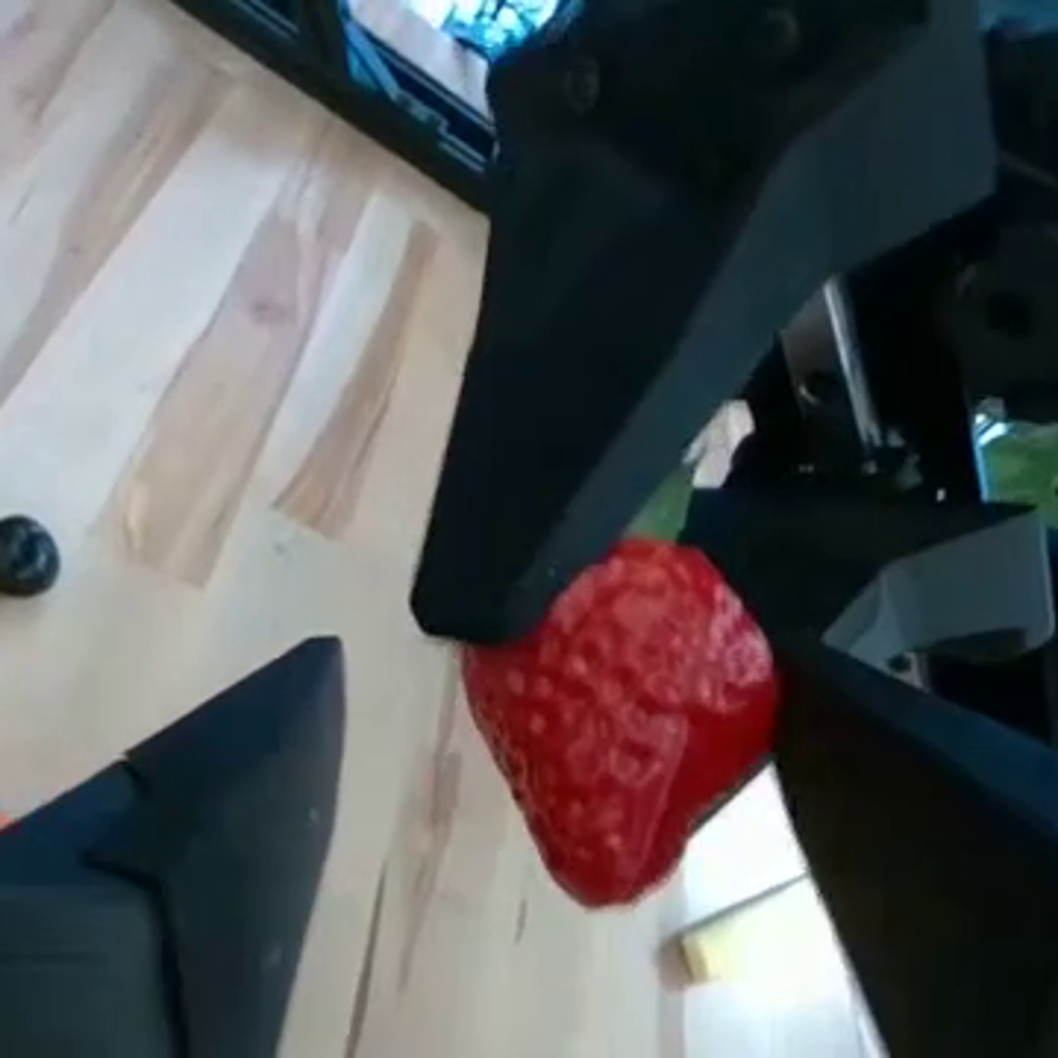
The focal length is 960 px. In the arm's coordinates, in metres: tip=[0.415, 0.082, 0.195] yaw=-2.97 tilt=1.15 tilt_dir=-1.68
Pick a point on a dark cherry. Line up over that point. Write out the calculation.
Dark cherry: at (10, 556)
Where the gripper would land: (578, 685)
Gap right in the picture ≈ -0.065 m
Gap up in the picture ≈ 0.115 m
Picture right, in the arm's axes = (cos(yaw), sin(yaw)) = (cos(-2.97), sin(-2.97)) = (-0.985, -0.171)
Picture up, in the arm's axes = (-sin(yaw), cos(yaw)) = (0.171, -0.985)
Move = gap right × picture right + gap up × picture up = -0.065 × (-0.985, -0.171) + 0.115 × (0.171, -0.985) = (0.084, -0.102) m
Target = tip + move = (0.415, 0.082) + (0.084, -0.102) = (0.499, -0.020) m
Length of the move = √(0.084² + (-0.102)²) = 0.132 m
Already lined up (within 0.02 m)? 0.132 ≥ 0.02, so no
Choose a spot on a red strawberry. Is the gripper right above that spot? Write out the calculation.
Red strawberry: at (624, 703)
Where the gripper would land: (578, 685)
Gap right in the picture ≈ -0.009 m, ignoring height (the point only appears right of the landing spot because of the viewpoint)
Gap up in the picture ≈ -0.015 m
Picture right, in the arm's axes = (cos(yaw), sin(yaw)) = (cos(-2.97), sin(-2.97)) = (-0.985, -0.171)
Picture up, in the arm's axes = (-sin(yaw), cos(yaw)) = (0.171, -0.985)
Move = gap right × picture right + gap up × picture up = -0.009 × (-0.985, -0.171) + (-0.015) × (0.171, -0.985) = (0.006, 0.016) m
Target = tip + move = (0.415, 0.082) + (0.006, 0.016) = (0.421, 0.098) m
Length of the move = √(0.006² + 0.016²) = 0.017 m
Lined up (within 0.02 m)? 0.017 < 0.02, so yes
